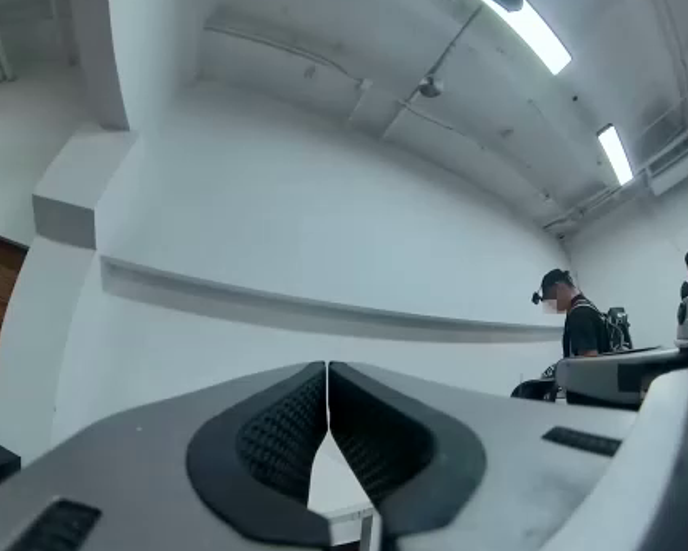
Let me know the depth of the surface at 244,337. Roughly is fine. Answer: Around 1.2 metres
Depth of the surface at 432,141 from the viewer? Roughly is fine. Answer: Around 2.2 metres
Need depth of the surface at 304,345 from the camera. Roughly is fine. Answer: Around 1.4 metres
